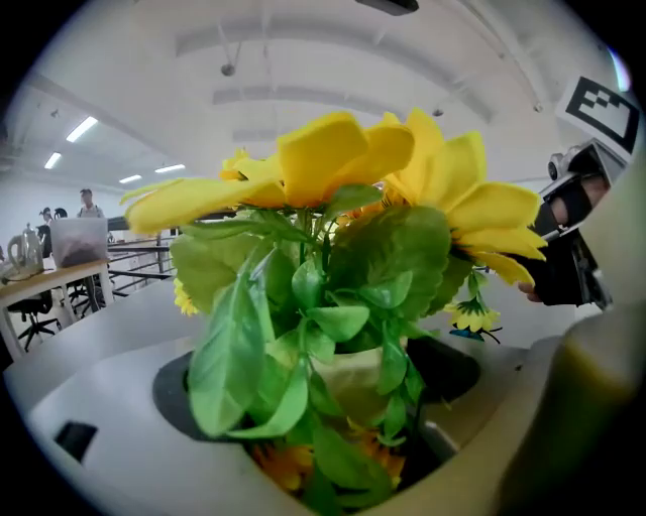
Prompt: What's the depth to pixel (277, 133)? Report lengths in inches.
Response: Estimated at 139.9 inches.

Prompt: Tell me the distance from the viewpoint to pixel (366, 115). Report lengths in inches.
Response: Around 112.3 inches.

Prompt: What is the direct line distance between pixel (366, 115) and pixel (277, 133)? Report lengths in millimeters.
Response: Roughly 2456 millimeters.

